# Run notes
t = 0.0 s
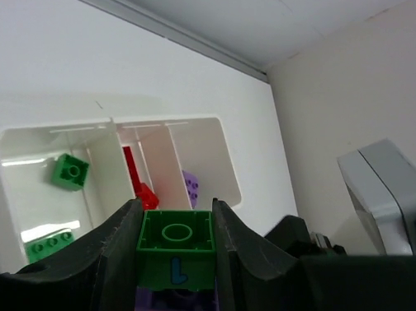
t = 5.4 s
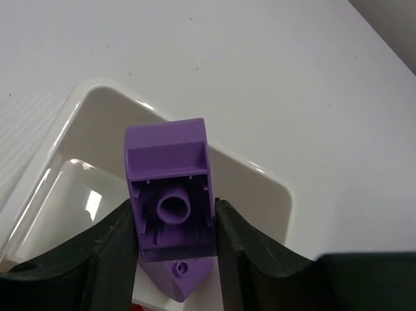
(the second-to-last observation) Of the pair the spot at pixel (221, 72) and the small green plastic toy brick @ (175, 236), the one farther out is the spot at pixel (221, 72).
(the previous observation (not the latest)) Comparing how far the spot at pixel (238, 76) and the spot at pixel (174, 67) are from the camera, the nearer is the spot at pixel (174, 67).
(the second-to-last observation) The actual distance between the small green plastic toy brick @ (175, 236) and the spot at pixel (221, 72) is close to 611 mm.
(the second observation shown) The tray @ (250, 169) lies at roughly 186 mm from the camera.
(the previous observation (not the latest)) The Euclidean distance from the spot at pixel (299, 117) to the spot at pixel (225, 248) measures 832 mm.
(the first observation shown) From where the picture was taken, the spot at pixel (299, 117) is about 877 mm away.
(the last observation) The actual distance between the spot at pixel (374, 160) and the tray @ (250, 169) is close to 291 mm.
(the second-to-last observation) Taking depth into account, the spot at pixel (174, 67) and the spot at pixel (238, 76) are 232 mm apart.
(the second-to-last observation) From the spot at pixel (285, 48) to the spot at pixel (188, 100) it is 381 mm.
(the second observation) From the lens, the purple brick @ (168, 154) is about 122 mm away.
